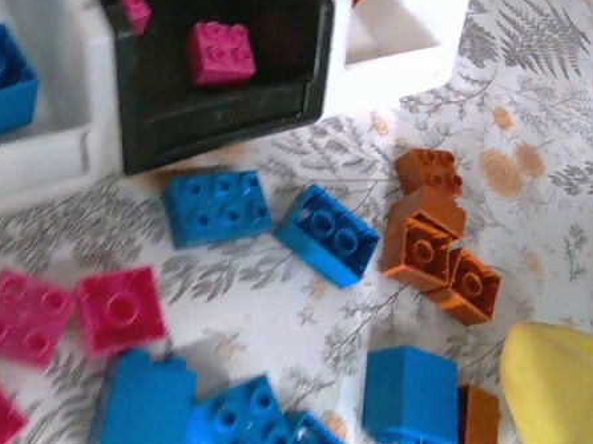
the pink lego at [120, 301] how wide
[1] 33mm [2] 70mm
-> [1]
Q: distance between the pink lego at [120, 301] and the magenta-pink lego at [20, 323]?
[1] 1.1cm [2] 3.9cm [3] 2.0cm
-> [2]
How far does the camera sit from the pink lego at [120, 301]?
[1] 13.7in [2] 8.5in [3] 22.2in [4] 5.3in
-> [2]
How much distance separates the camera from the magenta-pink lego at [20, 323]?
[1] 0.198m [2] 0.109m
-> [1]
